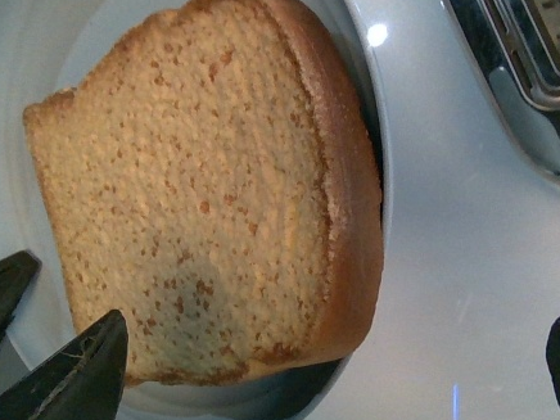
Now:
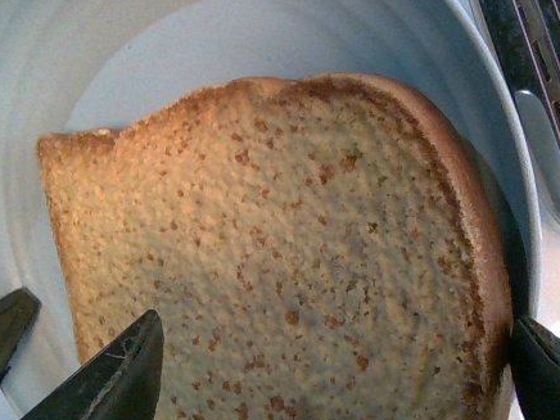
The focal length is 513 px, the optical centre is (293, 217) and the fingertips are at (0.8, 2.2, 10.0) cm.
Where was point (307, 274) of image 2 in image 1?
[209, 163]
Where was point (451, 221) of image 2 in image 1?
[295, 80]
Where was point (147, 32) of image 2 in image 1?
[102, 8]
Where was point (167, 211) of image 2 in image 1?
[114, 143]
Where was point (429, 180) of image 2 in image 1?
[278, 50]
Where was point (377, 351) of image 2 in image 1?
[261, 213]
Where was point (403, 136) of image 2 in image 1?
[258, 21]
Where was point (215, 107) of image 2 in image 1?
[137, 43]
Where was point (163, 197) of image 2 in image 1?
[111, 131]
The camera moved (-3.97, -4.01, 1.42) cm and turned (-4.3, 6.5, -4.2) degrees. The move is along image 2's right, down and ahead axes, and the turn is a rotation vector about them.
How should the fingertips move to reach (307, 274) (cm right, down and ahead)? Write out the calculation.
Match in image 1: (209, 163)
Lens distortion: small
With the camera's turn undone = (209, 163) rotated by (4.3, -6.5, 4.2) degrees = (152, 113)
Shift in y = 113 - 274 = -161 px
Pixels from centre = 113 - 217 = -104 px
Depth = (focal length * move down - pixels from centre * move ahead) / shift = (513 * (-4.01) - (-104) * 1.42) / (-161) = (-2057.13 - (-147.68)) / (-161) = -1909.45 / (-161) = 11.9 cm
Right of the camera = (x - centre x) * depth / focal length = (307 - 293) * 11.9 / 513 = 0.3 cm
Down from the camera = (y - centre y) * depth / focal length = (274 - 217) * 11.9 / 513 = 1.3 cm
Offset = (right, down, depth) - fingertips = (0.3, 1.3, 11.9) - (0.8, 2.2, 10.0) = (-0.5, -0.9, 1.9) cm
If I closed now, would that point be between the fingertips? no
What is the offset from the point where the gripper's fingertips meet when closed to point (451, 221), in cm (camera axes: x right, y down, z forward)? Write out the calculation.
Match in image 1: (295, 80)
Lens distortion: small
With the camera's turn undone = (295, 80) rotated by (4.3, -6.5, 4.2) degrees = (248, 35)
Shift in x = 248 - 451 = -203 px
Pixels from centre = 248 - 293 = -45 px
Depth = (focal length * move right - pixels from centre * move ahead) / shift = (513 * (-3.97) - (-45) * 1.42) / (-203) = (-2036.61 - (-63.9)) / (-203) = -1972.71 / (-203) = 9.7 cm
Right of the camera = (x - centre x) * depth / focal length = (451 - 293) * 9.7 / 513 = 3.0 cm
Down from the camera = (y - centre y) * depth / focal length = (221 - 217) * 9.7 / 513 = 0.1 cm
Offset = (right, down, depth) - fingertips = (3.0, 0.1, 9.7) - (0.8, 2.2, 10.0) = (2.2, -2.1, -0.3) cm
If I closed now, would that point be between the fingertips? no
